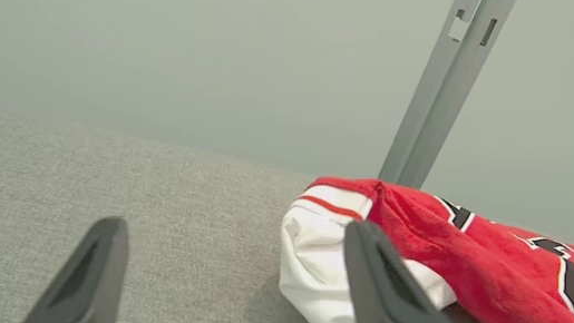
<question>Please tell me the depth of the spot at pixel 207,270 as seen from the camera. Measure in centimeters. A rough figure will do. Say it as you would aloud.</question>
<answer>thirty-one centimetres</answer>
<question>Looking at this photo, what's the depth of the spot at pixel 186,76 (centimeters)? A rough figure will do. Say it as you would aloud.</question>
<answer>seventy-three centimetres</answer>
<question>Estimate the true distance between the spot at pixel 356,125 and the spot at pixel 451,271. Measure in centimeters. A rough figure will do. Say it as you would aloud.</question>
<answer>fifty-two centimetres</answer>
<question>Let me know the depth of the spot at pixel 356,125. Measure in centimeters. A rough figure will do. Say it as you would aloud.</question>
<answer>seventy-nine centimetres</answer>
<question>Find the distance between the spot at pixel 239,279 and the camera. Measure in centimeters. A rough figure will do. Say it as you would aloud.</question>
<answer>thirty-one centimetres</answer>
